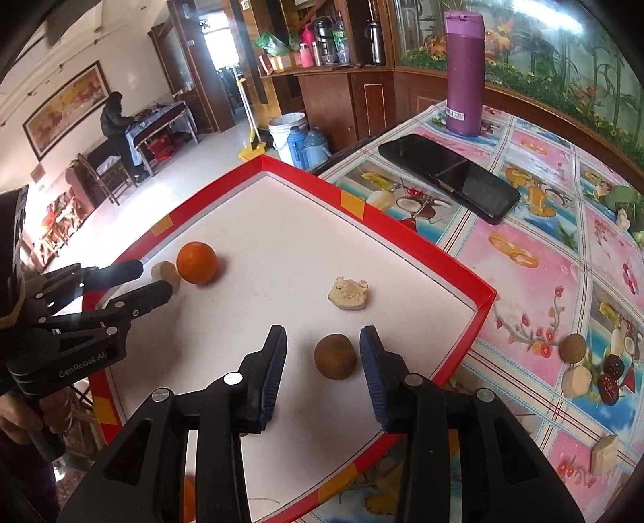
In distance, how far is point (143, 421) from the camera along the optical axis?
0.162 feet

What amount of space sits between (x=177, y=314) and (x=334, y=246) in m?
0.138

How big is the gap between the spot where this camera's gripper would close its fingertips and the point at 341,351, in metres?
0.013

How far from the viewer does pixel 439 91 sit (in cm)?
87.5

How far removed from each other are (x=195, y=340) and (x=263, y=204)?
144 millimetres

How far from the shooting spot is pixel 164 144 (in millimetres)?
2897

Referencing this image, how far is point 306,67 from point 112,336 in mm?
1794

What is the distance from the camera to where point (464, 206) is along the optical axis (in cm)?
20.9

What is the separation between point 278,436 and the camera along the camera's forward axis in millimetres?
117

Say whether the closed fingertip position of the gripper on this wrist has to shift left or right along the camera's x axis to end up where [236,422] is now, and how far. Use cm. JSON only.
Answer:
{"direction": "left", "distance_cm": 2.8}

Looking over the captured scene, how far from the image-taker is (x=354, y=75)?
40.00 inches

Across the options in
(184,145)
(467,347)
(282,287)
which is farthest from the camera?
(184,145)

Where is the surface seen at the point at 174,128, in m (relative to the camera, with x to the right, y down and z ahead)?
(-2.347, -2.273, 3.018)

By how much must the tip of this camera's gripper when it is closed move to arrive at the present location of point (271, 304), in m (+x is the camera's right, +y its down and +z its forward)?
(-0.035, -0.011, 0.039)

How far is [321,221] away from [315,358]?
12.1 cm

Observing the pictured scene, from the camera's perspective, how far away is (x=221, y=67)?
2607 millimetres

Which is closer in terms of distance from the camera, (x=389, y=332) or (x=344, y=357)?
(x=344, y=357)

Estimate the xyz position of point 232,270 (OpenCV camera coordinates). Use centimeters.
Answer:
(-7.1, 0.1, 19.2)

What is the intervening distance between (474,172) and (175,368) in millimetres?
340

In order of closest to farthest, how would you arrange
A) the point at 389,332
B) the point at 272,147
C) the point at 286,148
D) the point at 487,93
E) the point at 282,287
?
the point at 389,332 → the point at 282,287 → the point at 487,93 → the point at 286,148 → the point at 272,147

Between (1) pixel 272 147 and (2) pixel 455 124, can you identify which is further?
(1) pixel 272 147

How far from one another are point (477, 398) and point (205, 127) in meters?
4.176

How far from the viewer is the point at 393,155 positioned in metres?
0.261

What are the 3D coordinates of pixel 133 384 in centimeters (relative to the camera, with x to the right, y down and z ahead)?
(-15.1, 9.4, 14.1)

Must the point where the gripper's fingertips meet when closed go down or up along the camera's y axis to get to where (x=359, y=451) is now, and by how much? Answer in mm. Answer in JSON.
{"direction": "down", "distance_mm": 64}

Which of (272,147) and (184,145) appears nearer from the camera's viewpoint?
(272,147)

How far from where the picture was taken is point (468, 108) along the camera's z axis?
27.2 cm
